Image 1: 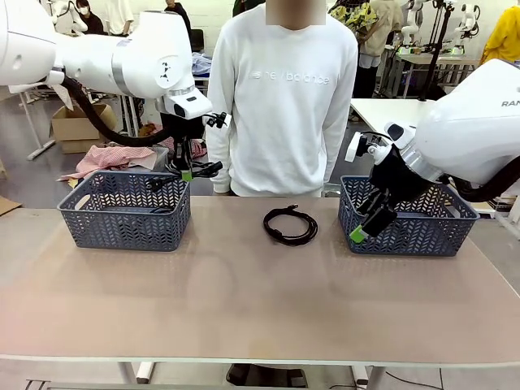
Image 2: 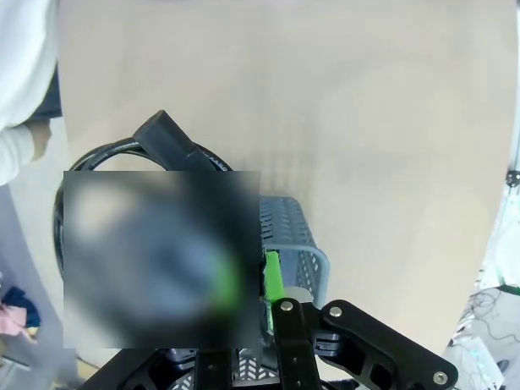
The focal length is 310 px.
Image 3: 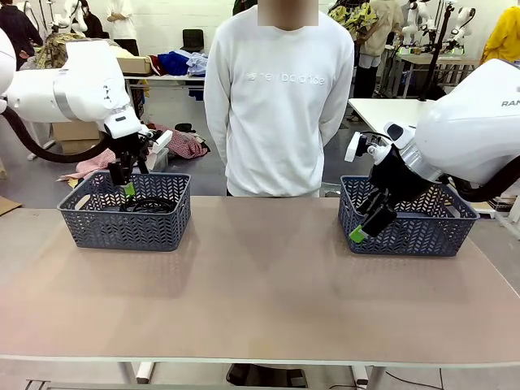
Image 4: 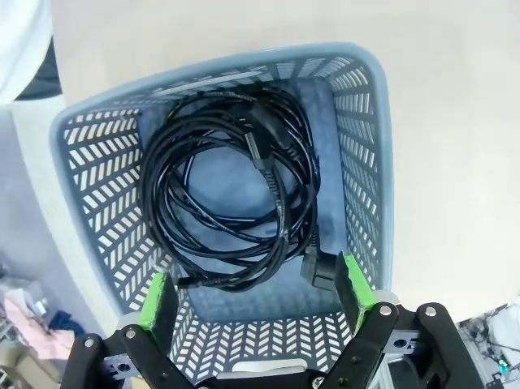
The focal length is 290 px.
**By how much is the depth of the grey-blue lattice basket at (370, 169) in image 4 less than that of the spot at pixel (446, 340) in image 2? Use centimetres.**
27.5 cm.

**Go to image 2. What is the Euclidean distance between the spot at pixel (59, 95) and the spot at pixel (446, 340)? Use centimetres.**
About 74.7 cm.

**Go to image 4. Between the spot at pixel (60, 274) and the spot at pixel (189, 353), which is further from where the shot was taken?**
The spot at pixel (60, 274).

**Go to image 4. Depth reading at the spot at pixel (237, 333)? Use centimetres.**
About 34.9 cm.

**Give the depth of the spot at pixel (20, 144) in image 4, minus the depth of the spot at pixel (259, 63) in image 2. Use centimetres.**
90.5 cm.

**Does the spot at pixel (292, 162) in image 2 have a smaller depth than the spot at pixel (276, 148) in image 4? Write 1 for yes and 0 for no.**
0

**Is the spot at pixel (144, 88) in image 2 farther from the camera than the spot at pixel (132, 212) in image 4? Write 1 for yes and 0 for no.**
1

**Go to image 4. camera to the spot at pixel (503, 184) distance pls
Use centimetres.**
About 27.9 cm.

